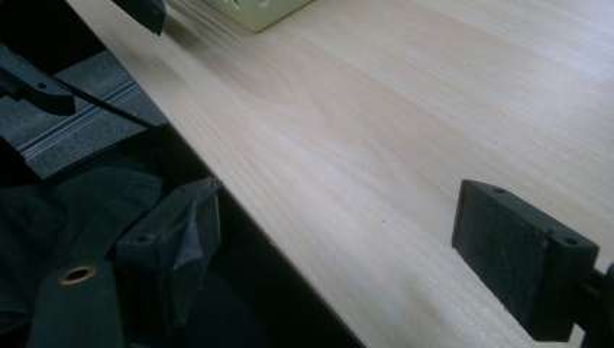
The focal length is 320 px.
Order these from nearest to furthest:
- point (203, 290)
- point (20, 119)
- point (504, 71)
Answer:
1. point (504, 71)
2. point (203, 290)
3. point (20, 119)

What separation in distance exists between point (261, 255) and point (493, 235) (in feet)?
0.70

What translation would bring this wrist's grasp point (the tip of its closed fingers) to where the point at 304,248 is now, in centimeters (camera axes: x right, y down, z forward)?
(-1.0, 2.7, 3.0)

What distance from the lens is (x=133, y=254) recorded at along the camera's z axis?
0.06m

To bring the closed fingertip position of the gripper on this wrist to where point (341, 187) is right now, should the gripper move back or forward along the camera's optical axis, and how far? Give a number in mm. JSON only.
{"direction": "forward", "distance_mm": 44}

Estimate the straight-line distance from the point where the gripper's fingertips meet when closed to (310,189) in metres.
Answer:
0.05

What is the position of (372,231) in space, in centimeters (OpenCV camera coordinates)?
(3.0, 2.6, 14.3)

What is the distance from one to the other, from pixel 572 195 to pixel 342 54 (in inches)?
5.84

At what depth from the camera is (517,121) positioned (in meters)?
0.17

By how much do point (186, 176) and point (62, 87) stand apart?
0.16m

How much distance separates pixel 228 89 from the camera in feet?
0.67

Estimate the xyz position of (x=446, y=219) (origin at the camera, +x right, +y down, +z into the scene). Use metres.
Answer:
(0.063, 0.021, 0.141)

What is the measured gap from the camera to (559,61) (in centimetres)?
18.3

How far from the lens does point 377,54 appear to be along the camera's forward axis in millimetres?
206

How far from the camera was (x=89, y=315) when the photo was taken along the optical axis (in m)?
0.05

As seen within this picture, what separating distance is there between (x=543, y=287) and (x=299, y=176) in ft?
0.37

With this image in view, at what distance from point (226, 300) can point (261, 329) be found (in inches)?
1.49

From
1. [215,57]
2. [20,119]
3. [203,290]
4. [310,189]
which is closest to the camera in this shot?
[310,189]

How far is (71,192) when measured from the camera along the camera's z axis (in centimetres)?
29.9

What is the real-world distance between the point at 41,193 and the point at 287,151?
278 millimetres

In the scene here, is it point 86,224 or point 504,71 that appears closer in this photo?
point 504,71

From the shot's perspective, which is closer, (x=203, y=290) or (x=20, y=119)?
(x=203, y=290)

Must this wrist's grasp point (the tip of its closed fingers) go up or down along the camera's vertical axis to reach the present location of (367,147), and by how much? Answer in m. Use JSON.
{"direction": "up", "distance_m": 0.021}

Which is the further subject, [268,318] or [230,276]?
[230,276]

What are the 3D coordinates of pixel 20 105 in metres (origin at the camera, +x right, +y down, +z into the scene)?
(-1.099, -0.264, 1.204)

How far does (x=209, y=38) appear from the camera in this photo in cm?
23.9

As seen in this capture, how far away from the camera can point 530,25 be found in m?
0.20
